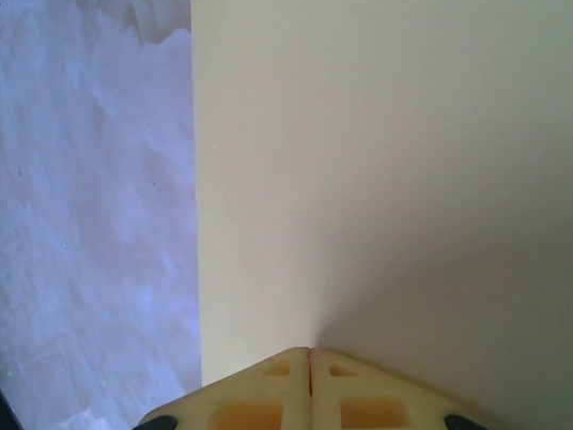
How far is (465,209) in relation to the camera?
6.5cm

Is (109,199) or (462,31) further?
(109,199)

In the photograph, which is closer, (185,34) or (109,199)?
(185,34)

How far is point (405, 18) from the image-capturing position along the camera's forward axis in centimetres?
6.7

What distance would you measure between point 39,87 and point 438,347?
18.8 cm

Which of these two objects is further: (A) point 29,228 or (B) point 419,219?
(A) point 29,228

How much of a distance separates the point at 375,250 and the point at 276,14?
0.170ft

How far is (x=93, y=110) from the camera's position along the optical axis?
0.492 ft

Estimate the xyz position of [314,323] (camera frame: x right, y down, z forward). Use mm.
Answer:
(6, 24, 92)

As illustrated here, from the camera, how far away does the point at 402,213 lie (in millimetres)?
73

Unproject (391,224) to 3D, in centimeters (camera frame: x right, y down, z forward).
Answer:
(1.9, 0.2, 7.5)

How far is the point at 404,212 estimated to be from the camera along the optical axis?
0.240 feet

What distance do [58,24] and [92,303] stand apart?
110mm

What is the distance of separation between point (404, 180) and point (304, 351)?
0.137 ft

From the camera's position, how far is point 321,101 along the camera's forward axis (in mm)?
82

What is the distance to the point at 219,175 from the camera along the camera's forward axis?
0.107 meters

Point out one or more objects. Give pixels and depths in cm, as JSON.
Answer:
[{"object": "paper", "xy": [392, 144], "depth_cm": 7.2}]

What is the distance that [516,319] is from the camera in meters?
0.063
